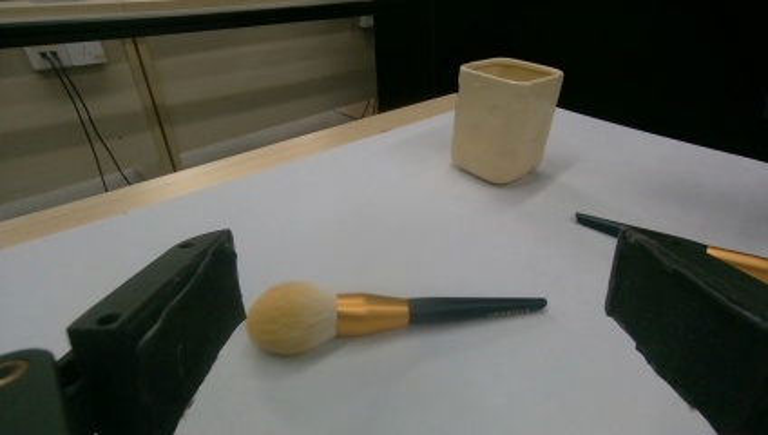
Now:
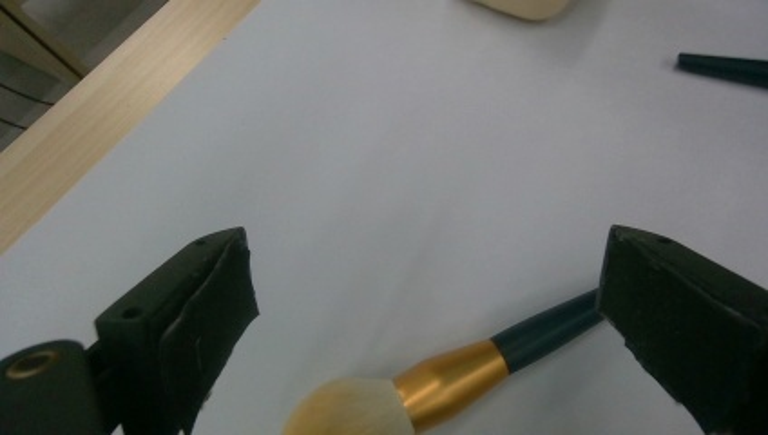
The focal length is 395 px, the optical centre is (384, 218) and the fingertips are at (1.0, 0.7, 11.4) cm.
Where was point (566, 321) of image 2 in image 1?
[461, 304]
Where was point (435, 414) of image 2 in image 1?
[353, 319]
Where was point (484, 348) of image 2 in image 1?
[400, 300]
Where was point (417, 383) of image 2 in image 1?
[350, 298]
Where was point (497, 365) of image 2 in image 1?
[403, 310]
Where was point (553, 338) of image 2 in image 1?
[447, 310]
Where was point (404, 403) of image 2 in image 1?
[338, 304]
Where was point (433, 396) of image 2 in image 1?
[356, 306]
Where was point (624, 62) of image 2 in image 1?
[544, 212]
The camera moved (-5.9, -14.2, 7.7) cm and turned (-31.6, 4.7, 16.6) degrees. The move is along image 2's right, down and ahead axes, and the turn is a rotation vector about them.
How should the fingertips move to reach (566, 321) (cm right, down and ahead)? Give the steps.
Match in image 1: (461, 304)
Lens distortion: small
With the camera's turn undone = (461, 304) rotated by (31.6, -4.7, -16.6) degrees = (419, 60)
Parallax in y = 60 - 321 = -261 px
Pixels from centre = 60 - 218 = -158 px
Depth = (focal length * move down - pixels from centre * move ahead) / parallax = (395 * (-14.2) - (-158) * 7.7) / (-261) = (-5609 - (-1216.6)) / (-261) = -4392.4 / (-261) = 16.8 cm
Right of the camera = (x - centre x) * depth / focal length = (566 - 384) * 16.8 / 395 = 7.7 cm
Down from the camera = (y - centre y) * depth / focal length = (321 - 218) * 16.8 / 395 = 4.4 cm
Offset = (right, down, depth) - fingertips = (7.7, 4.4, 16.8) - (1.0, 0.7, 11.4) = (6.7, 3.7, 5.4) cm
Between the fingers? no
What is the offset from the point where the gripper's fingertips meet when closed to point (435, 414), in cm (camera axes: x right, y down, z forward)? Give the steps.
Match in image 1: (353, 319)
Lens distortion: small
With the camera's turn undone = (353, 319) rotated by (31.6, -4.7, -16.6) degrees = (318, 108)
Parallax in y = 108 - 414 = -306 px
Pixels from centre = 108 - 218 = -110 px
Depth = (focal length * move down - pixels from centre * move ahead) / parallax = (395 * (-14.2) - (-110) * 7.7) / (-306) = (-5609 - (-847)) / (-306) = -4762 / (-306) = 15.6 cm
Right of the camera = (x - centre x) * depth / focal length = (435 - 384) * 15.6 / 395 = 2.0 cm
Down from the camera = (y - centre y) * depth / focal length = (414 - 218) * 15.6 / 395 = 7.7 cm
Offset = (right, down, depth) - fingertips = (2.0, 7.7, 15.6) - (1.0, 0.7, 11.4) = (1.0, 7.0, 4.2) cm
Between the fingers? no
